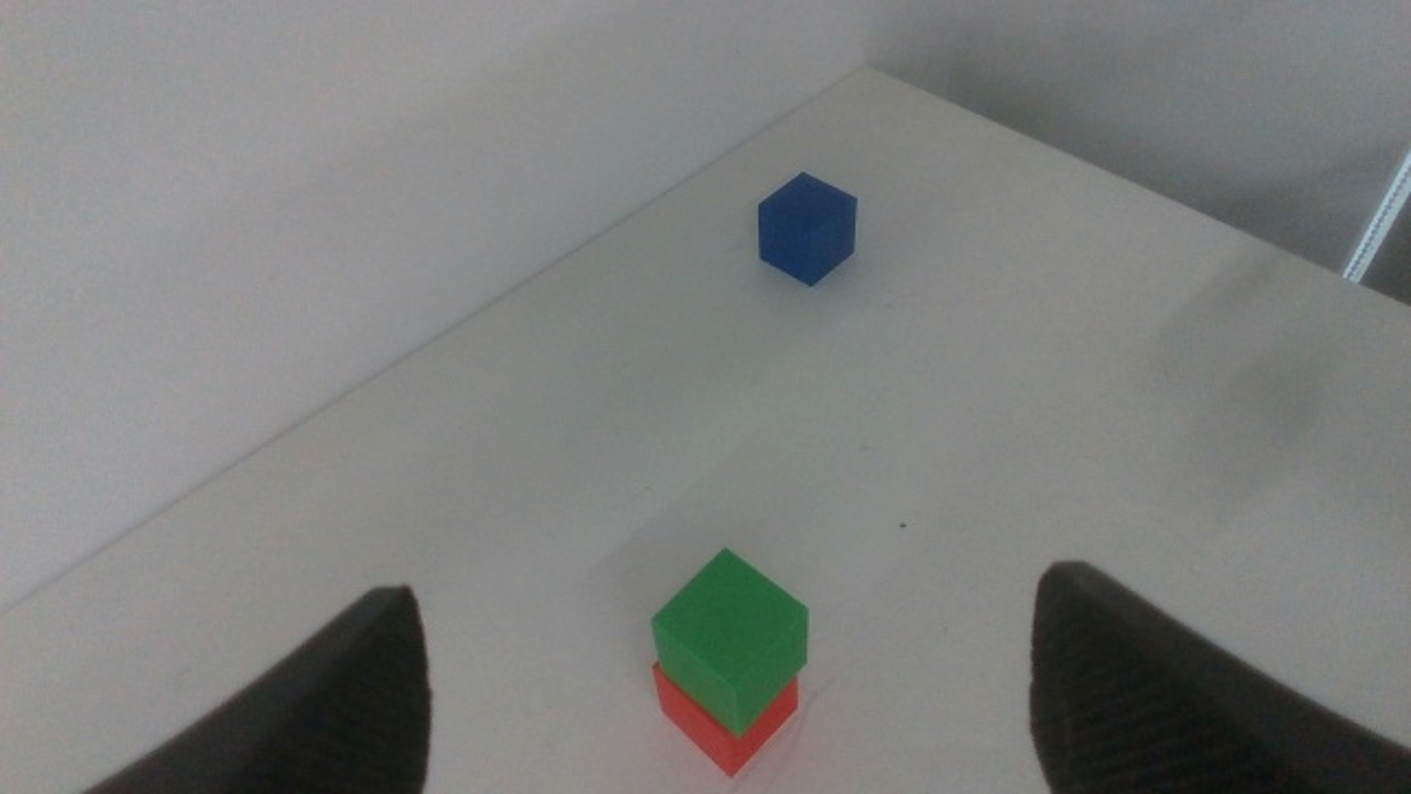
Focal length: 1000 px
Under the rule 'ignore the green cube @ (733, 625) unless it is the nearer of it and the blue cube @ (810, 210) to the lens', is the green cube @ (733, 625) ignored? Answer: no
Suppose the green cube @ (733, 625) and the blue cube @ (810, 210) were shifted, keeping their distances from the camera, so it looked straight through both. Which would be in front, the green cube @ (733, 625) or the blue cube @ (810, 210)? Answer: the green cube
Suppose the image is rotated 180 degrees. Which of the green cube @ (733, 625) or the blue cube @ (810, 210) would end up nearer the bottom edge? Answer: the blue cube
